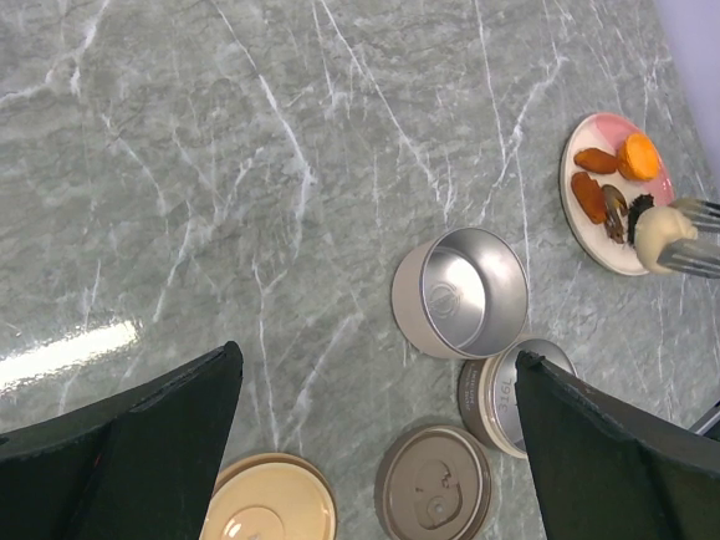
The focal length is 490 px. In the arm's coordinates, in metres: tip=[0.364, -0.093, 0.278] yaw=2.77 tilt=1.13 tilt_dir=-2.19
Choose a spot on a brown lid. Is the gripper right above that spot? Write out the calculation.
Brown lid: pixel (432, 479)
Spot straight below the gripper: (234, 379)
Offset right in the image ≈ 0.181 m
Offset up in the image ≈ -0.085 m
Image right, in the arm's axes = (cos(yaw), sin(yaw)) = (cos(2.77), sin(2.77)) = (-0.932, 0.363)
Image up, in the arm's axes = (-sin(yaw), cos(yaw)) = (-0.363, -0.932)
Move = offset right × image right + offset up × image up = 0.181 × (-0.932, 0.363) + (-0.085) × (-0.363, -0.932) = (-0.138, 0.145) m
New position = tip + move = (0.364, -0.093) + (-0.138, 0.145) = (0.226, 0.052) m
Length of the move = √((-0.138)² + 0.145²) = 0.200 m
Lined up (within 0.02 m)? 0.200 ≥ 0.02, so no
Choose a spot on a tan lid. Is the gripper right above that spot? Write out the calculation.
Tan lid: pixel (266, 538)
Spot straight below the gripper: (234, 379)
Offset right in the image ≈ 0.031 m
Offset up in the image ≈ -0.119 m
Image right, in the arm's axes = (cos(yaw), sin(yaw)) = (cos(2.77), sin(2.77)) = (-0.932, 0.363)
Image up, in the arm's axes = (-sin(yaw), cos(yaw)) = (-0.363, -0.932)
Move = offset right × image right + offset up × image up = 0.031 × (-0.932, 0.363) + (-0.119) × (-0.363, -0.932) = (0.014, 0.122) m
New position = tip + move = (0.364, -0.093) + (0.014, 0.122) = (0.378, 0.029) m
Length of the move = √(0.014² + 0.122²) = 0.123 m
Lined up (within 0.02 m)? 0.123 ≥ 0.02, so no
